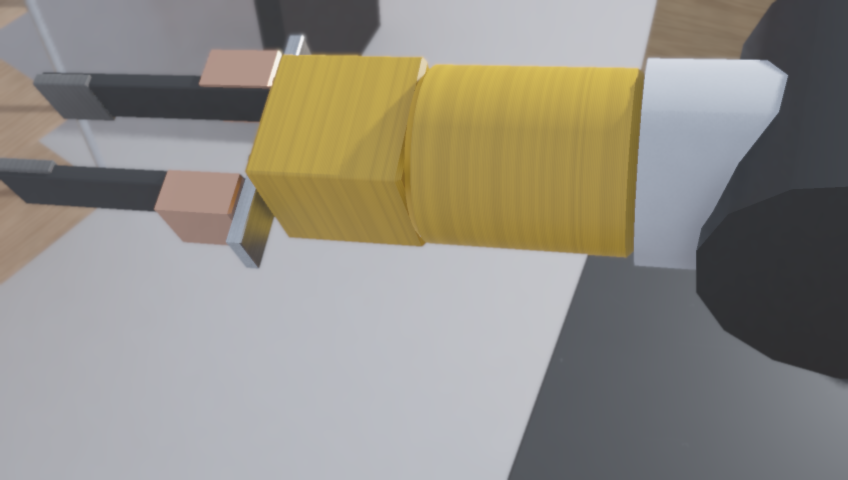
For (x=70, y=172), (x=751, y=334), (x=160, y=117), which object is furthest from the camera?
(x=160, y=117)

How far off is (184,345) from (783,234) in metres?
1.558

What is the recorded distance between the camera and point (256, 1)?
1.722 meters

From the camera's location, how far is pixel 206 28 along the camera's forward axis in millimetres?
2248

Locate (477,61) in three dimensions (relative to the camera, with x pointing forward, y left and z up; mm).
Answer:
(2164, -124, 415)

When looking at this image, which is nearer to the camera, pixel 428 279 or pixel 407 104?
pixel 407 104

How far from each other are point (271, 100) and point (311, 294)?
1.460 m

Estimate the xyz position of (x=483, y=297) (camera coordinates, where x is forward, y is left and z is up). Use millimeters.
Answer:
(1765, -113, -109)

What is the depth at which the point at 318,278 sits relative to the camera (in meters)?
1.797

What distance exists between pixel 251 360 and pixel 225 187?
1.399m

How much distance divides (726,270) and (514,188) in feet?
0.228

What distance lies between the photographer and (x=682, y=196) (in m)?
0.282

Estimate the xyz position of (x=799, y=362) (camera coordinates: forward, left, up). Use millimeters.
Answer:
(304, -123, -40)

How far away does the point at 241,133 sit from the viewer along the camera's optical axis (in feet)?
6.674

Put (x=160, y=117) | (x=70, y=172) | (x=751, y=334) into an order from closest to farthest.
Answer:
1. (x=751, y=334)
2. (x=70, y=172)
3. (x=160, y=117)

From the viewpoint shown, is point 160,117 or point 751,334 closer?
point 751,334

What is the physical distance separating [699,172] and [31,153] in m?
1.955

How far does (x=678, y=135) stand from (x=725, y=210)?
0.093 ft

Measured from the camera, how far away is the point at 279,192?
1.070 ft

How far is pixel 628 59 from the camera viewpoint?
216.1 cm

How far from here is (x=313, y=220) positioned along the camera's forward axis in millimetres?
341

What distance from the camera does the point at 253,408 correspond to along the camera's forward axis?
5.349 ft

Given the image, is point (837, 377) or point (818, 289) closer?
point (818, 289)
